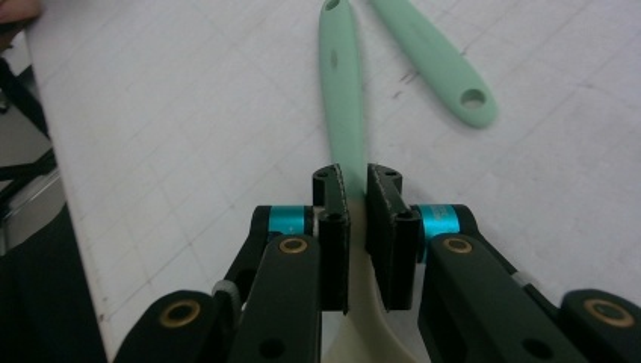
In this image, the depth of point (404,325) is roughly 8.3 cm.
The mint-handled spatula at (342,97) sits 13.2 cm from the camera.
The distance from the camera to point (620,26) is 10.7 cm.
